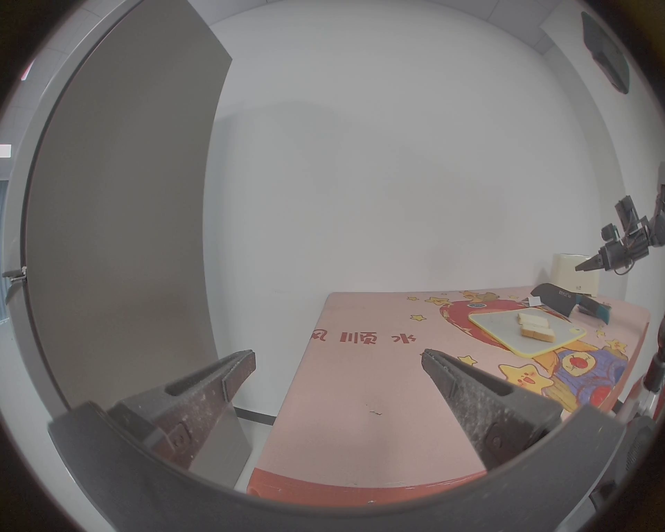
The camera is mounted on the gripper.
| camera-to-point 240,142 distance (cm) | 61.3 |
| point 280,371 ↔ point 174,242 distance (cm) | 63.5 |
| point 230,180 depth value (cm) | 63.2 |
